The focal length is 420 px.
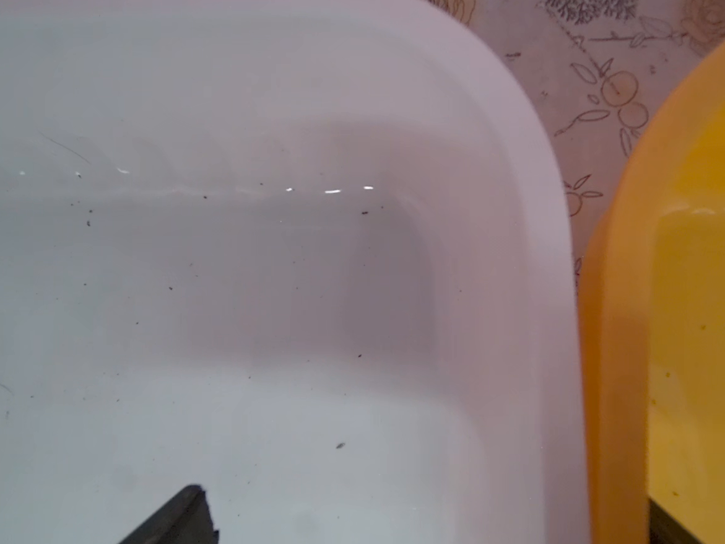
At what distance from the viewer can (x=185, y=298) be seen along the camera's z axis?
15.9 cm

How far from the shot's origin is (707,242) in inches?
4.67

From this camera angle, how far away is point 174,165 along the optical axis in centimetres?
15.5

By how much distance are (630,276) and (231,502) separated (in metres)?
0.145

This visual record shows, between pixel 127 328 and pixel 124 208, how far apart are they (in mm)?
41

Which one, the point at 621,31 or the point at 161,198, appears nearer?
the point at 621,31

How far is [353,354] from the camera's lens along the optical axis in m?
0.145

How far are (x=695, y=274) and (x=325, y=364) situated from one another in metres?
0.124

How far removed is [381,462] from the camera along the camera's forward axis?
141 millimetres

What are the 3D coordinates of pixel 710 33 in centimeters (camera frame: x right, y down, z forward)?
(11.7, -7.5, 12.4)

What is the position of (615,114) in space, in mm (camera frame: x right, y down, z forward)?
(86, -50, 129)

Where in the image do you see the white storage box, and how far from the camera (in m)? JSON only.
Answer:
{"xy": [537, 213], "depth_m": 0.070}

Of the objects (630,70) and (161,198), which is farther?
(161,198)

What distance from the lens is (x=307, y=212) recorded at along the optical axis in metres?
0.150

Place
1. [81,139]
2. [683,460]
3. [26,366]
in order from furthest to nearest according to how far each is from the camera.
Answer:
[26,366]
[81,139]
[683,460]

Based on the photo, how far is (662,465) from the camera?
0.120 metres

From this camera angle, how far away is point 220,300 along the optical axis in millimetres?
156

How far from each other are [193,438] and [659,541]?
14.2 centimetres
